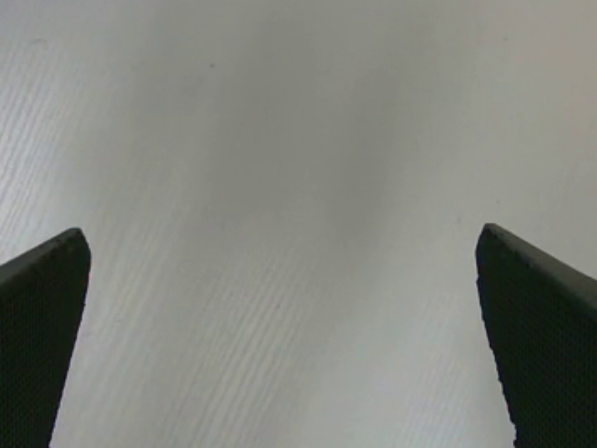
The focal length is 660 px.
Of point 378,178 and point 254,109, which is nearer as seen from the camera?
point 254,109

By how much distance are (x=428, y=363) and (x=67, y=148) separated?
0.724ft

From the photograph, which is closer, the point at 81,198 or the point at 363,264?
the point at 81,198

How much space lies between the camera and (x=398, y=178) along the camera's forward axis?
0.347 meters

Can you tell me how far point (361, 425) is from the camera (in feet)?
1.194

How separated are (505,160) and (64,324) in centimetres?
28.6

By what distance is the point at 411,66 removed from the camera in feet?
1.114

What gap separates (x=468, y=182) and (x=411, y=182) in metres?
0.034

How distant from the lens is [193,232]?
1.051ft

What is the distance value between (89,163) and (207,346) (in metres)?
0.106

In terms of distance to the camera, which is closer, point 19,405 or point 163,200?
point 19,405

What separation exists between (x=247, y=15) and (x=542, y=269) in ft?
0.764

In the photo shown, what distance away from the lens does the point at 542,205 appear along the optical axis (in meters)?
0.376

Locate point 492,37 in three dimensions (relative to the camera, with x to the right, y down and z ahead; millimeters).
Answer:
(105, -101, 350)

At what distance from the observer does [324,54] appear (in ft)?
1.066

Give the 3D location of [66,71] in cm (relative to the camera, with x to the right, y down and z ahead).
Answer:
(-10.6, -6.9, 29.1)

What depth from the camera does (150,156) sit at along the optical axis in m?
0.308

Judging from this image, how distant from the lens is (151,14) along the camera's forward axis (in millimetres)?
298

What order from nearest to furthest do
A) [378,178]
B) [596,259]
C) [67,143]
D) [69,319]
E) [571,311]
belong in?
[571,311] → [69,319] → [67,143] → [378,178] → [596,259]

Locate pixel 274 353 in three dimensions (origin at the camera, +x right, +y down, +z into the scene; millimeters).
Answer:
(-13, 65, 342)

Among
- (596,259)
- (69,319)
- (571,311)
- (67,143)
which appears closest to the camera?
(571,311)

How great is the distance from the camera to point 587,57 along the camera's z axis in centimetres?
37.0

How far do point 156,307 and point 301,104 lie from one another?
4.79 inches
